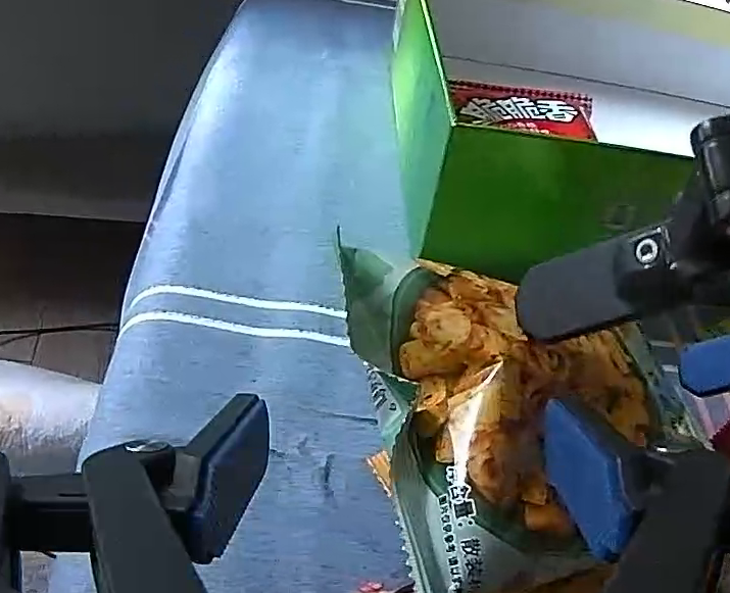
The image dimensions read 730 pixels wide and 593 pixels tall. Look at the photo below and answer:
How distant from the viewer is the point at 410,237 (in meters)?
0.30

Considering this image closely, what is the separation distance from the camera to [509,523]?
0.14 m

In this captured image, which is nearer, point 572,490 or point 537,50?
point 572,490

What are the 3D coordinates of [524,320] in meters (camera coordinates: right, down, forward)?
(0.035, 0.006, 0.167)

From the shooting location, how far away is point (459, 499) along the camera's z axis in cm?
14.5

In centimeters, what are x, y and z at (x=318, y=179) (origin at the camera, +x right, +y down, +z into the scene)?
(-2.0, -5.0, 32.6)

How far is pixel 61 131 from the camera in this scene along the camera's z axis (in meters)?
0.79

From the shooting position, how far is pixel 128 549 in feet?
0.26

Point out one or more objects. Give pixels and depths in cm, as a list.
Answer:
- blue striped cloth [257,205]: 30.7 cm
- green bag [502,419]: 15.2 cm

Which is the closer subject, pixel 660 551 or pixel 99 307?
pixel 660 551

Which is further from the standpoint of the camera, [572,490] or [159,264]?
[159,264]

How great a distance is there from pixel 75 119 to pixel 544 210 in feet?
2.13

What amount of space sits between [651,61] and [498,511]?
15.06 inches

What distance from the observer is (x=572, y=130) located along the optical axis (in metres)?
0.34

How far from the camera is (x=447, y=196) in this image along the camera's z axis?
0.27 m

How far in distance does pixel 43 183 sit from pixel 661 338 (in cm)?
72.5

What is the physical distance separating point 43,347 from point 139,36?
412mm

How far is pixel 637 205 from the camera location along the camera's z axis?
0.884ft
